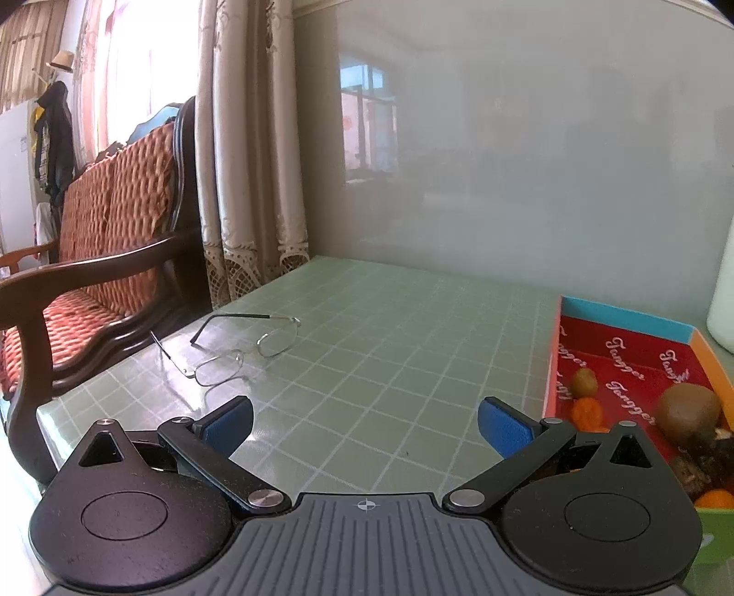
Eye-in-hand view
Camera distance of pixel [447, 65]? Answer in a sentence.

The depth at pixel [447, 65] is 419 mm.

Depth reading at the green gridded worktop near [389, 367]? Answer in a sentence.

The camera is separated from the green gridded worktop near [389, 367] by 302 mm.

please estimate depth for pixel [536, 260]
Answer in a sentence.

The camera sees pixel [536, 260] at a depth of 477 mm.

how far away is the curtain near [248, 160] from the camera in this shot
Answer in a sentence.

The image puts the curtain near [248, 160] at a depth of 550 mm.

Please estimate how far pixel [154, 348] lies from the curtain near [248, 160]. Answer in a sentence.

Measured point to point, pixel [154, 348] and the curtain near [248, 160] are 387 mm apart.

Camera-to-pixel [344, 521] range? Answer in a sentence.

The distance between the camera and pixel [344, 521] comes out to 55 mm.

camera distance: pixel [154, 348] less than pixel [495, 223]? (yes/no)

Yes.

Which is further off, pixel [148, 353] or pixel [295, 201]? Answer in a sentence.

Between pixel [148, 353] and pixel [295, 201], the more distant from the lens is pixel [295, 201].

